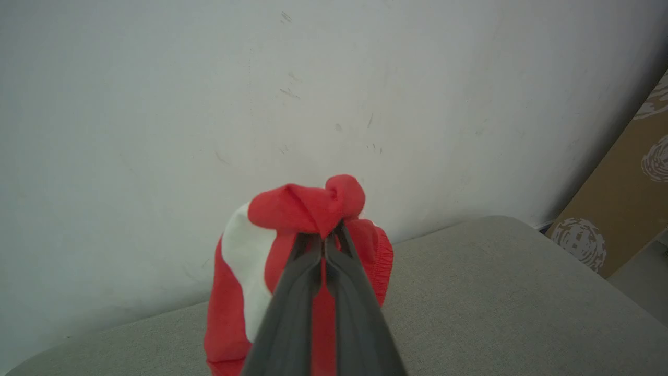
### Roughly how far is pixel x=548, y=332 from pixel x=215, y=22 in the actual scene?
distance from pixel x=548, y=332 to pixel x=215, y=22 is roughly 71cm

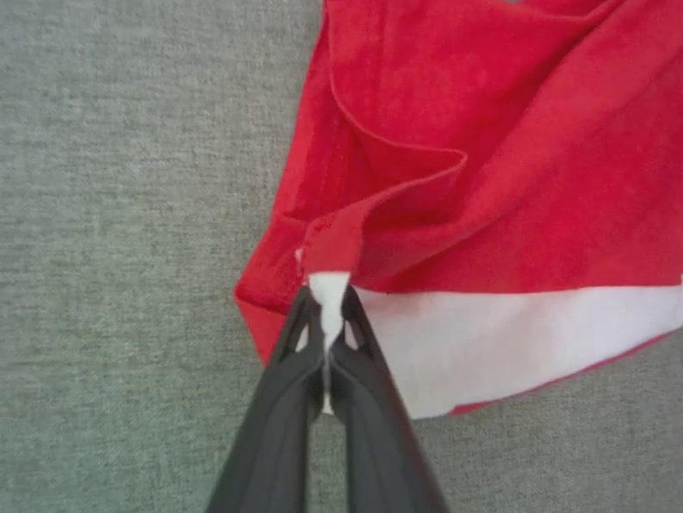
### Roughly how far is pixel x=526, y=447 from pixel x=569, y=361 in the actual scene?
distance from pixel x=526, y=447 to pixel x=569, y=361 is roughly 3cm

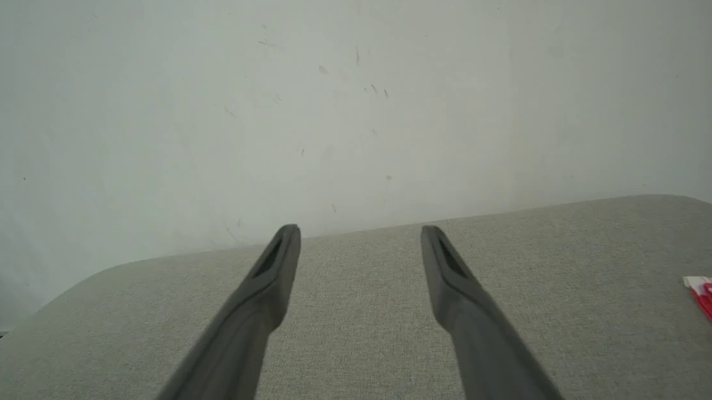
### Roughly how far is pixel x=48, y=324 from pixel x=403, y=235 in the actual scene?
distance from pixel x=48, y=324 to pixel x=403, y=235 is roughly 55cm

